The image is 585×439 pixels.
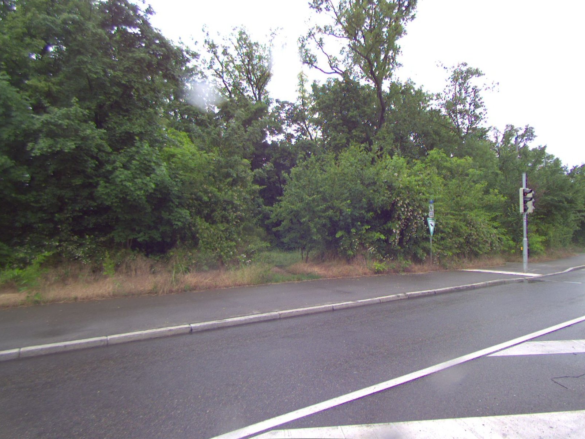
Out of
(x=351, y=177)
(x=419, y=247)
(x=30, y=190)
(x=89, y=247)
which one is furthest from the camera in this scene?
(x=419, y=247)

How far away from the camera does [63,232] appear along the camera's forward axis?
10555 mm

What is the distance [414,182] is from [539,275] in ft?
17.2

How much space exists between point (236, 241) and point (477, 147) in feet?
77.3

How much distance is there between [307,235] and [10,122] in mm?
8997

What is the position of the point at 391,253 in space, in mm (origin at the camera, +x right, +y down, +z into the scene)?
(4000, 1326, 14343)

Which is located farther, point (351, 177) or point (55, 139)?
point (351, 177)

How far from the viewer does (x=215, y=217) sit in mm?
12372

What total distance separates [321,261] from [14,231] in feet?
31.9

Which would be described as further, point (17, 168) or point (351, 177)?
point (351, 177)

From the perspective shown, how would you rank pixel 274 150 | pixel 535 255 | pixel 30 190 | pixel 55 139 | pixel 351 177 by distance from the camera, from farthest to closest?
pixel 274 150
pixel 535 255
pixel 351 177
pixel 30 190
pixel 55 139

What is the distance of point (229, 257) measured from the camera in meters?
12.3

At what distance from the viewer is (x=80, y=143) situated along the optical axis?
31.0 feet

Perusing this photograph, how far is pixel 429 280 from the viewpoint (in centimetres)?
1014

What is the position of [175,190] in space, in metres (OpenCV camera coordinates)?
(-3.51, -0.84, 11.08)

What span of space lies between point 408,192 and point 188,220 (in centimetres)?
770

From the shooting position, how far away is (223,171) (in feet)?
42.7

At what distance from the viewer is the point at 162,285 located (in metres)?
9.45

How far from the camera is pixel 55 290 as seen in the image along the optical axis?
29.1 feet

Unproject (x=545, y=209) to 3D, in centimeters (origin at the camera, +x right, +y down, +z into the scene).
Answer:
(1619, -63, 2216)

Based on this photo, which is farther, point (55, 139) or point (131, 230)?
point (131, 230)

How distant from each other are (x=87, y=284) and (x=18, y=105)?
4.61 m

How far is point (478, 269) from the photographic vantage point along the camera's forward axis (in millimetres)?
13663
